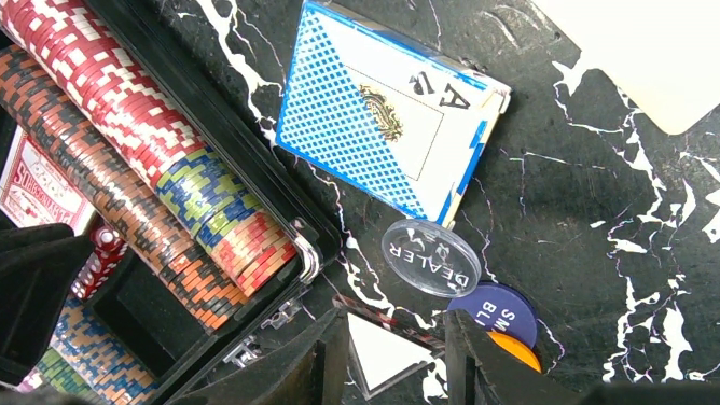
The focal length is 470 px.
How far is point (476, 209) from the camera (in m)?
0.220
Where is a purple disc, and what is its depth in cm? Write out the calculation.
Location: (495, 304)
Edge pixels: (467, 296), (537, 324)
Apparent size = sqrt((537 - 467)^2 + (324 - 296)^2) = 75 px
Real size ≈ 3.7 cm
Distance = focal length * real size / apparent size = 470 * 3.7 / 75 = 23.2 cm
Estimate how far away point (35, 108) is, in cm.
23.4
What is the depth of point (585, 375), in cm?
23.5
